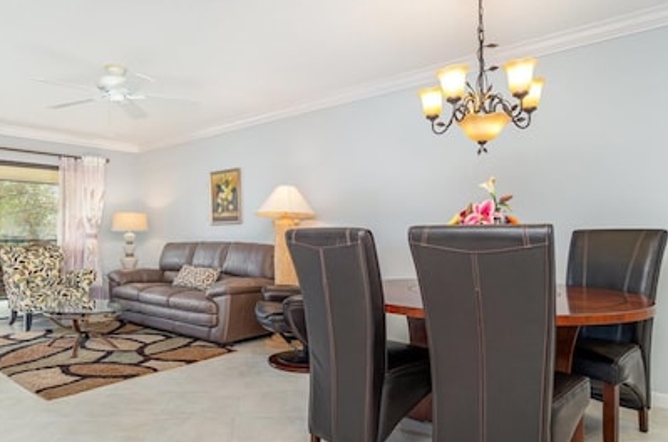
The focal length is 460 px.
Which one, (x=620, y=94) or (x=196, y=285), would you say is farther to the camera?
(x=196, y=285)

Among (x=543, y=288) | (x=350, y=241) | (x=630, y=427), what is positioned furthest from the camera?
(x=630, y=427)

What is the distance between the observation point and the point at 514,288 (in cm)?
137

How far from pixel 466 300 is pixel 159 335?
378 cm

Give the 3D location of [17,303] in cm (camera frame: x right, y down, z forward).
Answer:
(-329, 86, 445)

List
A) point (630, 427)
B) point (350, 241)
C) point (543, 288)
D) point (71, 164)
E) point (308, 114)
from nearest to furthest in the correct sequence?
1. point (543, 288)
2. point (350, 241)
3. point (630, 427)
4. point (308, 114)
5. point (71, 164)

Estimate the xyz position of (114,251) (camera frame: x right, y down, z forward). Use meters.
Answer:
(-3.13, 0.45, 6.25)

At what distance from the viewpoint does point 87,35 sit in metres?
2.91

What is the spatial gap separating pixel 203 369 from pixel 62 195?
3.64 meters

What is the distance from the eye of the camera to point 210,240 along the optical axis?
566 centimetres

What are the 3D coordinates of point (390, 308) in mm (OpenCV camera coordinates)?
(225, 363, 1883)

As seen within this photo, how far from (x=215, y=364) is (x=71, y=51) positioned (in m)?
2.54

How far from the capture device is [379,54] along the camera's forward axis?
3.46 metres

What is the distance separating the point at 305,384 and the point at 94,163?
452 cm

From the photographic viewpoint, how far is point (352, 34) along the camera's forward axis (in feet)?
10.1

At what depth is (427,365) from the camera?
2034mm

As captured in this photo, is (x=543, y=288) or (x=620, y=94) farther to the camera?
(x=620, y=94)

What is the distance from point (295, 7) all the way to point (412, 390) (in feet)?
7.07

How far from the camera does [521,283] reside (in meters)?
1.36

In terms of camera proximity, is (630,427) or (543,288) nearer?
(543,288)

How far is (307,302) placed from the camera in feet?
6.62

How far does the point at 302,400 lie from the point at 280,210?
1.85m

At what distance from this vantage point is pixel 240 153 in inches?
208
